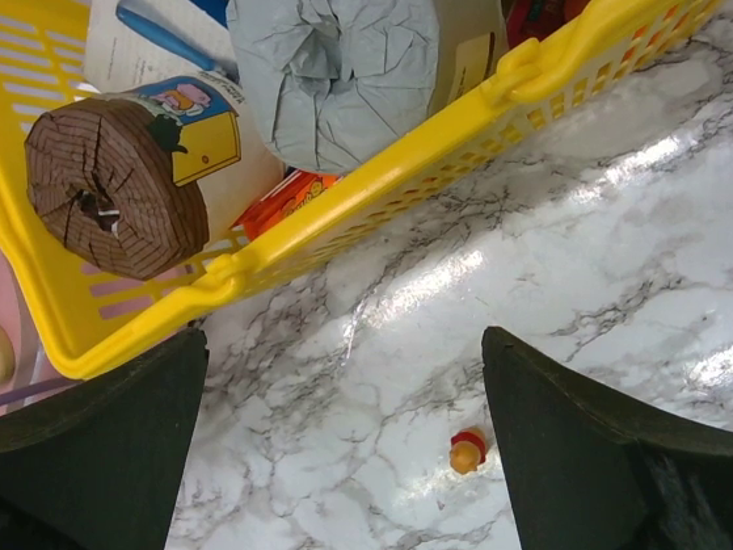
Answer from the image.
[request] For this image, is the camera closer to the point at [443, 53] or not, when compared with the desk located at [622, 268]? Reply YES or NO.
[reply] YES
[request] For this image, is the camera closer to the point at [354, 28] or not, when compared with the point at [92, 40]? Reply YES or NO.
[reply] YES
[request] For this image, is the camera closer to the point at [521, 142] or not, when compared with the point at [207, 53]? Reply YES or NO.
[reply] NO
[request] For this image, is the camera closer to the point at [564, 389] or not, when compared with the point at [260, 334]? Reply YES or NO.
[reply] YES
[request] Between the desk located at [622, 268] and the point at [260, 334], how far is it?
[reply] About 14 in
